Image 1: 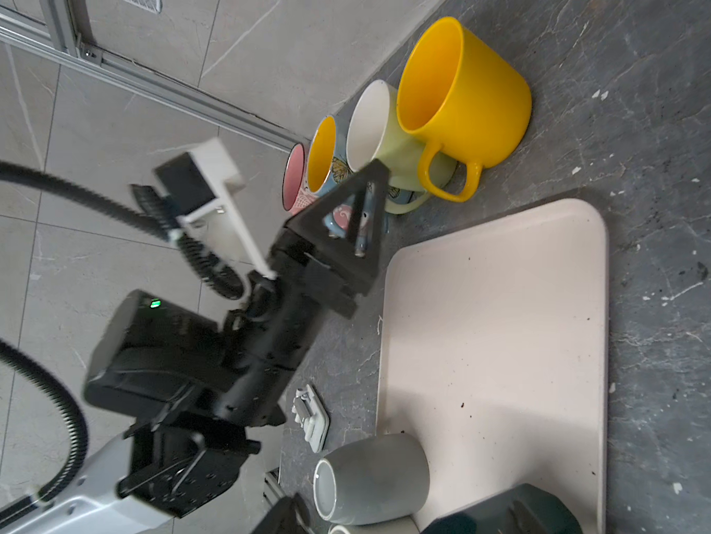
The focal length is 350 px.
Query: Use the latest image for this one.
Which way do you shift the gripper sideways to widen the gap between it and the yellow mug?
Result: left
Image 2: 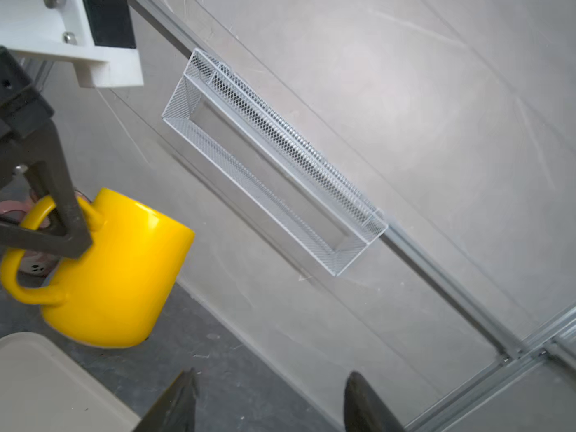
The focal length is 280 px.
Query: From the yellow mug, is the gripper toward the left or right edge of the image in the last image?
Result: right
